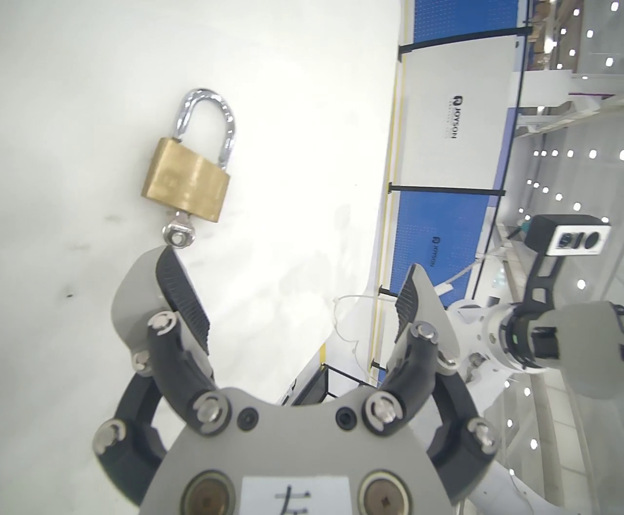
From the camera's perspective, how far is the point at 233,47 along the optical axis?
146 mm

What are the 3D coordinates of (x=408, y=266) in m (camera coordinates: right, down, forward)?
(1.455, 0.112, 3.202)

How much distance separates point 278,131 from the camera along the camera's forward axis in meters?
0.201

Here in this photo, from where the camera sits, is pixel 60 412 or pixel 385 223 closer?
pixel 60 412

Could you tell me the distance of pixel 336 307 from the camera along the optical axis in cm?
44.3

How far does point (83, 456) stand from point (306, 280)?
0.250 metres

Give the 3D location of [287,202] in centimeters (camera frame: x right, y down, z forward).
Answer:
(-1.5, -5.6, 23.5)

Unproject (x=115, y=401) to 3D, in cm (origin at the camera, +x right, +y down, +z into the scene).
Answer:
(-11.8, 9.0, 13.7)

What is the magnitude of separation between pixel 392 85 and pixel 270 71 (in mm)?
344

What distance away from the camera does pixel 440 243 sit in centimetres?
282.8

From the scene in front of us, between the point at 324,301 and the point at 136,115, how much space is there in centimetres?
33.0

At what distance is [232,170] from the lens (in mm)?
171

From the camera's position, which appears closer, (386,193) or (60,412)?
(60,412)

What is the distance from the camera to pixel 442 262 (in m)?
2.899

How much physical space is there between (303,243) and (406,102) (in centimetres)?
298.8

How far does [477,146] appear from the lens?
7.367 feet

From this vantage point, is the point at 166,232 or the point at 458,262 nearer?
the point at 166,232

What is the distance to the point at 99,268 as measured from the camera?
11.6 centimetres

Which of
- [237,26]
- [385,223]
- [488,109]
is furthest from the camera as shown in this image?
[385,223]

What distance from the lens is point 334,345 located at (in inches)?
103.84

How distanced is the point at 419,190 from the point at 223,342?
3.066 meters

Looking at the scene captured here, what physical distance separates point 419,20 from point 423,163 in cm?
137.3

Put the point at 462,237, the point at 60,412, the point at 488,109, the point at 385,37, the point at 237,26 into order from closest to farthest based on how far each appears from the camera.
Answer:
the point at 60,412 → the point at 237,26 → the point at 385,37 → the point at 488,109 → the point at 462,237
